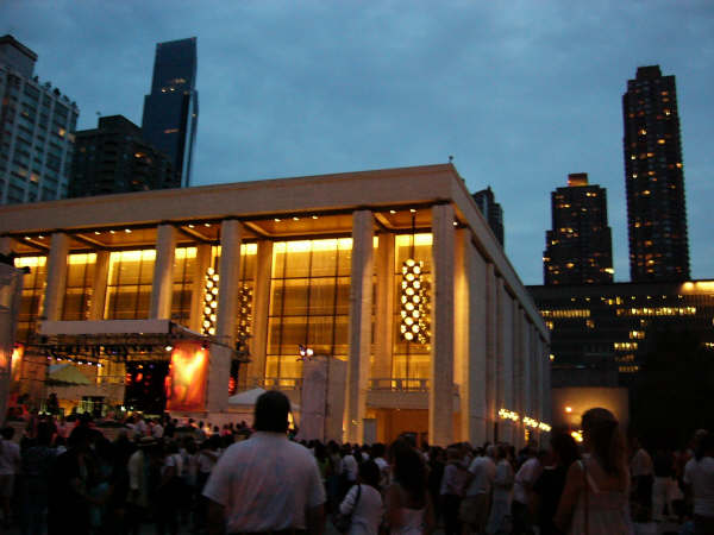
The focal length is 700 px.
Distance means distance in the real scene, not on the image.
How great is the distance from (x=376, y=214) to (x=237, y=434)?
20720mm

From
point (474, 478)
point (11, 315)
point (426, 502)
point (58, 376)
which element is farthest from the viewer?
point (58, 376)

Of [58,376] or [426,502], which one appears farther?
[58,376]

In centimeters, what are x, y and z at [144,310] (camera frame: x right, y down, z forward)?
(-1450, 297, 4806)

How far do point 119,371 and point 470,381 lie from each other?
23.5 m

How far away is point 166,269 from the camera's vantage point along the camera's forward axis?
4131 cm

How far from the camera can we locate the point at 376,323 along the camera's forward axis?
42.6 m

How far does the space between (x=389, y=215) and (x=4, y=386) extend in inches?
1027

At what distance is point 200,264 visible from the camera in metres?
46.7

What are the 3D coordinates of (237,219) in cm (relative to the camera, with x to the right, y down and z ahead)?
(-701, -283, 4128)

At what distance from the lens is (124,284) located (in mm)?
49375

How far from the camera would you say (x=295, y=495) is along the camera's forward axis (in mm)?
3875

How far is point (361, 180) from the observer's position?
38562 mm

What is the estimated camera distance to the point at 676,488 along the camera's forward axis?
15.4m

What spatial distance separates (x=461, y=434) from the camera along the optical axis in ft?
126

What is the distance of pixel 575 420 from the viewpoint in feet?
246

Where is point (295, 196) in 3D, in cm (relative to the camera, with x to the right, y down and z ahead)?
(-347, -401, 3984)

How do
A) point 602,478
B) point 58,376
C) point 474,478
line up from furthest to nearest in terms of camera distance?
point 58,376 > point 474,478 > point 602,478

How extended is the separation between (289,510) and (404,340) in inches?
1507

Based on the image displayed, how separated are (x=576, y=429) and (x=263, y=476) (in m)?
69.1

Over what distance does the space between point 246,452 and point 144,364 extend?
128 ft

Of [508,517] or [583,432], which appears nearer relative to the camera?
[583,432]

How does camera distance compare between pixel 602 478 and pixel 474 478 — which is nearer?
pixel 602 478
